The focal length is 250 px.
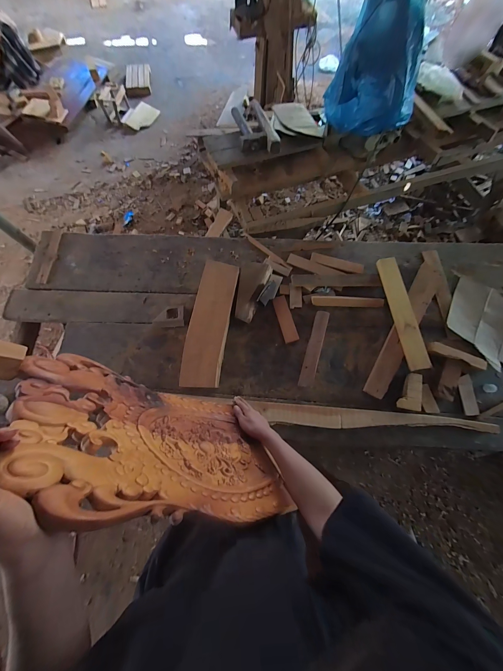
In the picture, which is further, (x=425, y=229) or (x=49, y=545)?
(x=425, y=229)

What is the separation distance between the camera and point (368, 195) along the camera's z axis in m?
1.207

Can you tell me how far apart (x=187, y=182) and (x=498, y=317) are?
2255 mm

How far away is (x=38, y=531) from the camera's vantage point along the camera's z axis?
246mm

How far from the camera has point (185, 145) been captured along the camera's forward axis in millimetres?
2229

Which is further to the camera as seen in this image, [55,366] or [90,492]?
[55,366]

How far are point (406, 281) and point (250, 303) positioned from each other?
25.25 inches

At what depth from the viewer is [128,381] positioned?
0.550 metres

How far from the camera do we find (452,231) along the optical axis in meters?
2.009

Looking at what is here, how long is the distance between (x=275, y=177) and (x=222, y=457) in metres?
1.194

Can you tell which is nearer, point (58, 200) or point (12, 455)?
point (12, 455)

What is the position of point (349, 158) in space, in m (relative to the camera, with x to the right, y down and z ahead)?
(0.488, -0.877, 1.243)

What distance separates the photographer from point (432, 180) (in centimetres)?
135.2

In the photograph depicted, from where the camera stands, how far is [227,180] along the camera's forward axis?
110.7 centimetres

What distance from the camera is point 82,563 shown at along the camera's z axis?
48.93 inches

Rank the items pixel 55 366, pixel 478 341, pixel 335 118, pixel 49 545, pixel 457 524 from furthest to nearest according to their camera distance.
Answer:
1. pixel 457 524
2. pixel 335 118
3. pixel 478 341
4. pixel 55 366
5. pixel 49 545

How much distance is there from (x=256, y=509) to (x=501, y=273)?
1.325 metres

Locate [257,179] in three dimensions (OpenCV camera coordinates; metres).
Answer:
(0.030, -0.727, 1.168)

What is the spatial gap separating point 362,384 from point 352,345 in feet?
0.486

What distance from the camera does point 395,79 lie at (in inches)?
35.43

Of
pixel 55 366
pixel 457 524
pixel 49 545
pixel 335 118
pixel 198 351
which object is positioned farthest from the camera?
pixel 457 524

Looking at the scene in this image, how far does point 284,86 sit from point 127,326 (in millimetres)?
2411

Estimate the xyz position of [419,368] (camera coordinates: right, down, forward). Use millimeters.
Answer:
(589, 115, 879)
